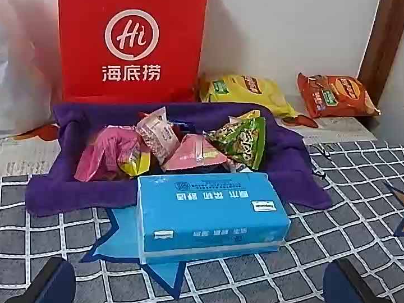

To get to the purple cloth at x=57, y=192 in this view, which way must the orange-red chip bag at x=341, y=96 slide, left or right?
left
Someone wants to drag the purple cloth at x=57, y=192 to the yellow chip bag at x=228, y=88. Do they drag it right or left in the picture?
right
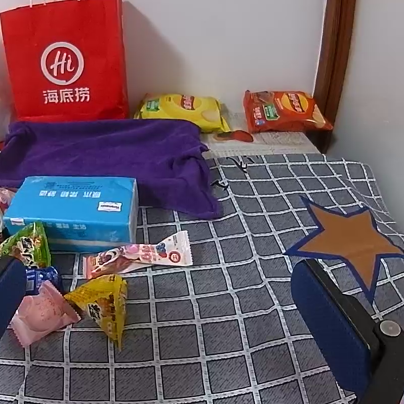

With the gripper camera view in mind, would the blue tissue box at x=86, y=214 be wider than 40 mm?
Yes
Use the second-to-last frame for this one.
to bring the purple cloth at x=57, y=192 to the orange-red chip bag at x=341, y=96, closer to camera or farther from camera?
farther
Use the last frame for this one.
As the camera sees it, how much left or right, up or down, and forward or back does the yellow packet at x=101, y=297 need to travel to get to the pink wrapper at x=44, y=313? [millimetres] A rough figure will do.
left: 57, then down: 23, then forward: 3
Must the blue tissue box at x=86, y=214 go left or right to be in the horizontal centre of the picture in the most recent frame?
right
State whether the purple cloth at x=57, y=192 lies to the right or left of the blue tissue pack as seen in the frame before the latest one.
left
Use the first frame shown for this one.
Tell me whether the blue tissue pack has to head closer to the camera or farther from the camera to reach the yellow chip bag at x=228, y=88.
farther
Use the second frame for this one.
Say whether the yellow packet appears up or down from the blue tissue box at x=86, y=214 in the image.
down
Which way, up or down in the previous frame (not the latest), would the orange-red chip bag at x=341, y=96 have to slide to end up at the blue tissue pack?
down
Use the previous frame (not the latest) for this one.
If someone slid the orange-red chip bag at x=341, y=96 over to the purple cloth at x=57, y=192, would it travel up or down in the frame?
down
